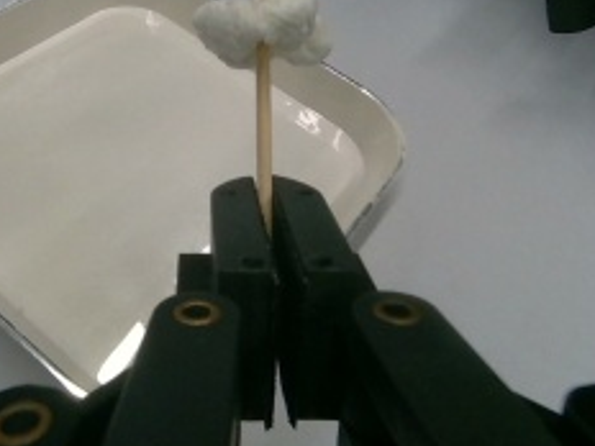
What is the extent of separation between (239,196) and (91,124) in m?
0.12

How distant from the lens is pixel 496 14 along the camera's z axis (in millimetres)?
314

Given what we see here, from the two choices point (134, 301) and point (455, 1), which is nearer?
point (134, 301)

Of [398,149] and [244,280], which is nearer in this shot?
[244,280]

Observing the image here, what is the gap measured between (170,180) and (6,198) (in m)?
0.05

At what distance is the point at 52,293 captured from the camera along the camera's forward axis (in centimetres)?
15.4

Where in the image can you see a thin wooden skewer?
(262, 101)

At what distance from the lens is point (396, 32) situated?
11.04 inches

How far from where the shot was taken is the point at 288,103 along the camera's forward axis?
0.23 metres

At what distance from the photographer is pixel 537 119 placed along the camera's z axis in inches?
10.54

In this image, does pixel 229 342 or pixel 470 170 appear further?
pixel 470 170

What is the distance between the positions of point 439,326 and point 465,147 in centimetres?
18.6

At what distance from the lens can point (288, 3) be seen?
0.10 metres

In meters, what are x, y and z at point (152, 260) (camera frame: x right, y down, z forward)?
(-0.045, 0.012, 0.170)

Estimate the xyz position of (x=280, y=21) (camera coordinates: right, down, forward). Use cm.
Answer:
(-0.3, -3.6, 9.8)

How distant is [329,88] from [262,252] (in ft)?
0.49

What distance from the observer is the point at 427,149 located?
0.24 meters

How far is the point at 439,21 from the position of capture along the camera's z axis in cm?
29.6
